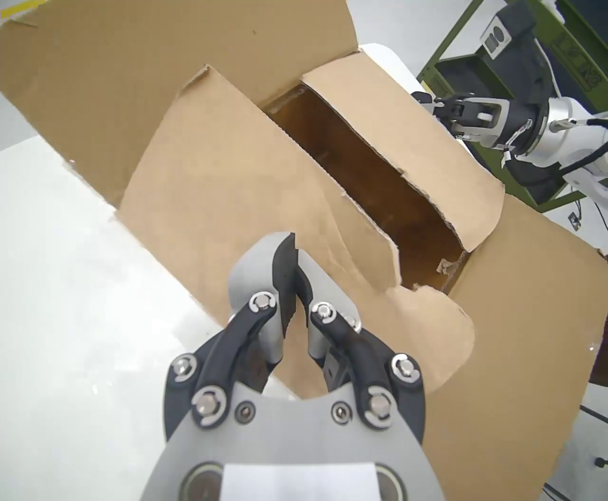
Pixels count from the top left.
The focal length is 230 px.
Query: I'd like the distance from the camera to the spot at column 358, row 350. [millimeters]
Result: 73
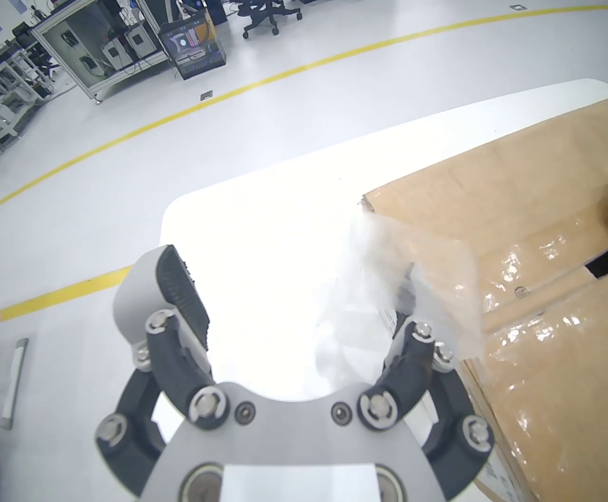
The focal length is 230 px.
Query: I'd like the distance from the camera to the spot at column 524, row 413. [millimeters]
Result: 103
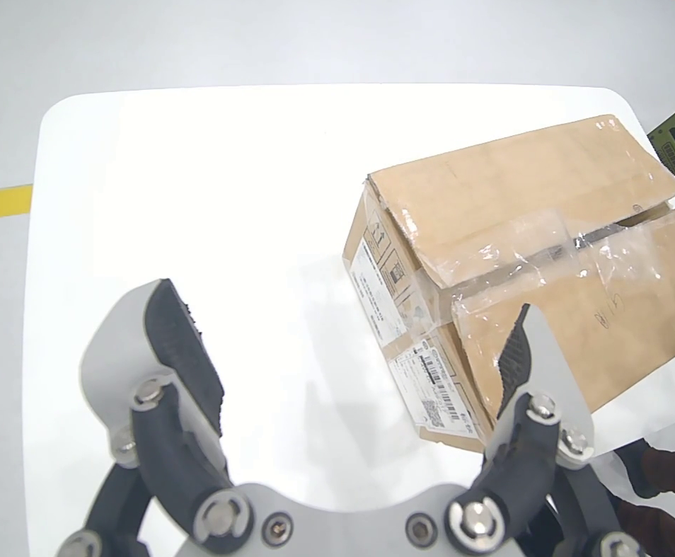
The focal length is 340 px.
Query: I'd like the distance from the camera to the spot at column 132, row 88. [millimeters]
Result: 1225
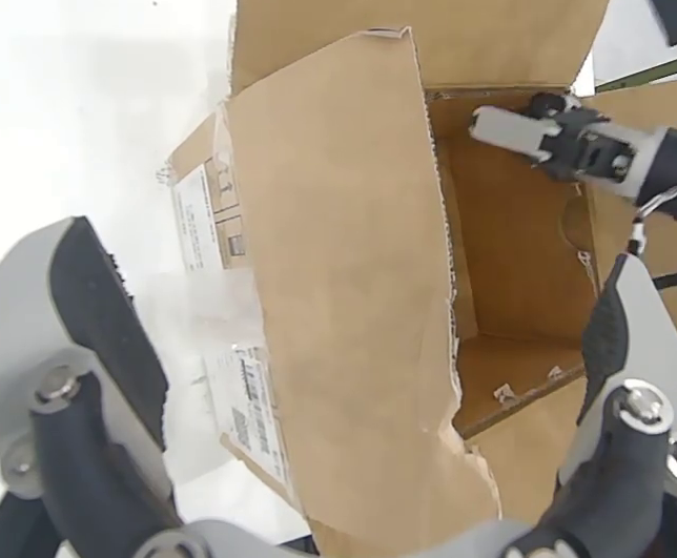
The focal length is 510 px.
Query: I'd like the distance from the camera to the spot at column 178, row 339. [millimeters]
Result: 404
